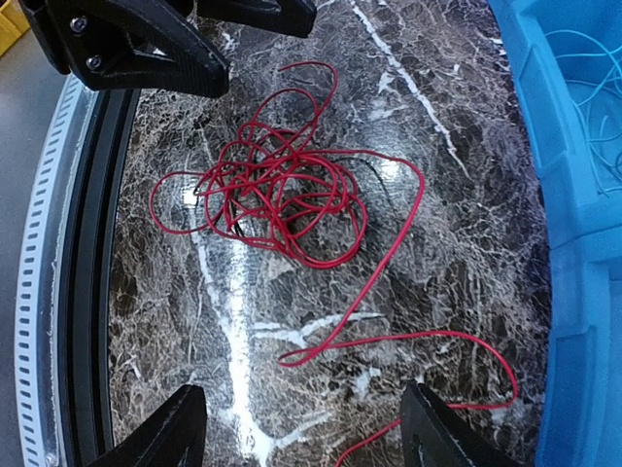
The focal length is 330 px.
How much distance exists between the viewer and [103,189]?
0.763ft

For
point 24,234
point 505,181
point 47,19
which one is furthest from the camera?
point 24,234

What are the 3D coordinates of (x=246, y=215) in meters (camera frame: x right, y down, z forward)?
(-0.034, -0.011, 0.201)

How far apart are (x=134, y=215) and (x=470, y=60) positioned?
10.64 inches

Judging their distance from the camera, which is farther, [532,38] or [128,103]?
[128,103]

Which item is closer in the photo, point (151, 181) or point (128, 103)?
point (151, 181)

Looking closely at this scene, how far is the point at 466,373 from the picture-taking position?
0.501 ft

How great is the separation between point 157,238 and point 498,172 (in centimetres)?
22.2

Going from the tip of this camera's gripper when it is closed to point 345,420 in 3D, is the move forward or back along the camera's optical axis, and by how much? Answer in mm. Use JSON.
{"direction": "forward", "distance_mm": 65}

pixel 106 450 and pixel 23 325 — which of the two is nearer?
pixel 106 450

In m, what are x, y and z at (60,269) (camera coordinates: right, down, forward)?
(-0.195, 0.028, 0.220)

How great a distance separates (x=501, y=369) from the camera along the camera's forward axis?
14.9 centimetres

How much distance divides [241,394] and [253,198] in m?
0.116

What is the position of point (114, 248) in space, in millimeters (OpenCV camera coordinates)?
(-136, 10, 215)

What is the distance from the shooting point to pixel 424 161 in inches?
7.42

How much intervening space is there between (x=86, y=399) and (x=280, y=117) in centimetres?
24.7

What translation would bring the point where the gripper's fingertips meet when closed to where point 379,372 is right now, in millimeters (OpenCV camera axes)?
(41, 21, 69)

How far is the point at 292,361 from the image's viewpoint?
0.173 m

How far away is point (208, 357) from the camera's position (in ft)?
0.595

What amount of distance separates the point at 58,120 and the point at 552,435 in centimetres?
46.2

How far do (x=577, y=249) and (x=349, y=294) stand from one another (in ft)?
0.388

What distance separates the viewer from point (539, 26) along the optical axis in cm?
13.8

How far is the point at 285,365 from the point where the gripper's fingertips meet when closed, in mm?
82

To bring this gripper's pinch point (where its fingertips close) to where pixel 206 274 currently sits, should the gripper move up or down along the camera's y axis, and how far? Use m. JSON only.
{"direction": "up", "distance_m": 0.027}

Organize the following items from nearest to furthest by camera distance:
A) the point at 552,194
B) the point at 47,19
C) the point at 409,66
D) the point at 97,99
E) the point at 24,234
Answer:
1. the point at 47,19
2. the point at 552,194
3. the point at 409,66
4. the point at 24,234
5. the point at 97,99

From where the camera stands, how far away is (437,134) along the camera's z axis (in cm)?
19.1

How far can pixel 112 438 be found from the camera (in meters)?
0.177
